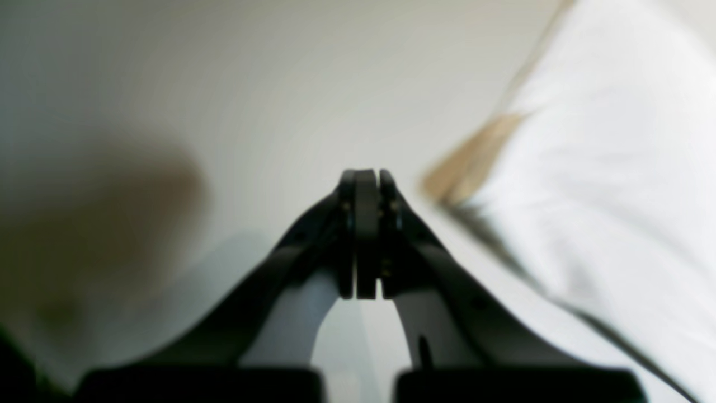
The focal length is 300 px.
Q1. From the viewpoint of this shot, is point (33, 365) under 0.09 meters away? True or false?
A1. false

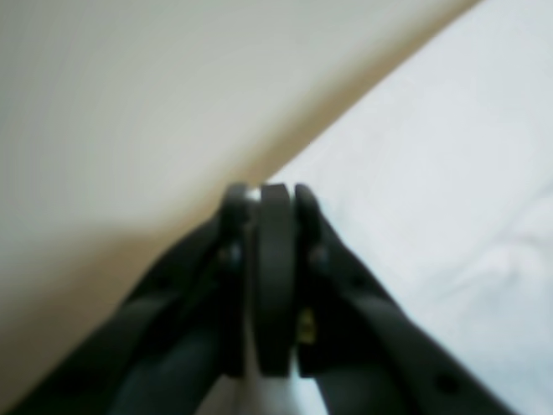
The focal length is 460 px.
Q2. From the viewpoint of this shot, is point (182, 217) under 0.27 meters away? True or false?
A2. true

